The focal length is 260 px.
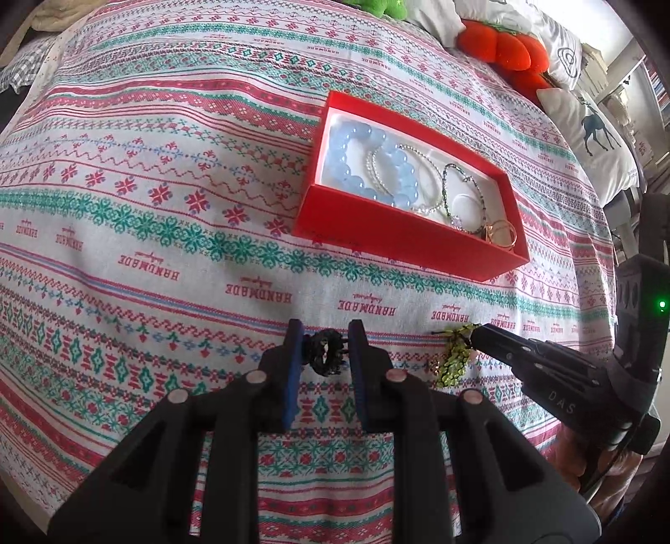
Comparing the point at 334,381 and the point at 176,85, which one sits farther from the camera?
the point at 176,85

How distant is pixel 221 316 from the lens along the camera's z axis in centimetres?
13.4

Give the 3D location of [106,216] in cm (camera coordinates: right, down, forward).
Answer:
(-13.5, -2.9, 11.6)

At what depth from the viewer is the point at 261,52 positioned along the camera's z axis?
201mm

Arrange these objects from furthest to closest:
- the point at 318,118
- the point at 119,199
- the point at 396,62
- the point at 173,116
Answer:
the point at 396,62 > the point at 318,118 > the point at 173,116 > the point at 119,199

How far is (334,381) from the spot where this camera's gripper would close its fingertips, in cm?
3.8

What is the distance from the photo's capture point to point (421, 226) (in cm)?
13.6

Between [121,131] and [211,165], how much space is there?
0.090m

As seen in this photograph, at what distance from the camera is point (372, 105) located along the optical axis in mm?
158

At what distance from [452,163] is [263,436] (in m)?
0.234

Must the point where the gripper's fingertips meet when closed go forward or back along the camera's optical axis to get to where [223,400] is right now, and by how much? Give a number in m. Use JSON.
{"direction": "back", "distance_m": 0.065}

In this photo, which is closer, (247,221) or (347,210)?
(347,210)

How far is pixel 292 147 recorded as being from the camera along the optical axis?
190mm

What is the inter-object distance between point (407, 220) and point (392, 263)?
0.049 meters

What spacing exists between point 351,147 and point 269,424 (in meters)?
0.158

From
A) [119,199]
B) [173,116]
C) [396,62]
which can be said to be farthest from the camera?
[396,62]

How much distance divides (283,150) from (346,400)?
0.602 ft

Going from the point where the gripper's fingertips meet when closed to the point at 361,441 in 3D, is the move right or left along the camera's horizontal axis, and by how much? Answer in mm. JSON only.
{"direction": "right", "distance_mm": 23}

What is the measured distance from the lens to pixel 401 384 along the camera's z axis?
0.235 ft

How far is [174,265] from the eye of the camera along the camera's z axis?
13.3 centimetres

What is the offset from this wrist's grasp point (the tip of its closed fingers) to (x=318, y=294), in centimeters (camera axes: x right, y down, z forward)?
(-0.3, -1.6, 2.3)

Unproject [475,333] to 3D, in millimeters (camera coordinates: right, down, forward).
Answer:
(113, 52, 164)

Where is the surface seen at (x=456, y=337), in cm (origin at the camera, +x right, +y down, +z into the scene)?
(10.1, 5.6, 17.2)

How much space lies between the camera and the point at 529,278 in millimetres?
222

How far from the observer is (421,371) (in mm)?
160

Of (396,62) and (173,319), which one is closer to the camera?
(173,319)

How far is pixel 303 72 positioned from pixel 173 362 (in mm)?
267
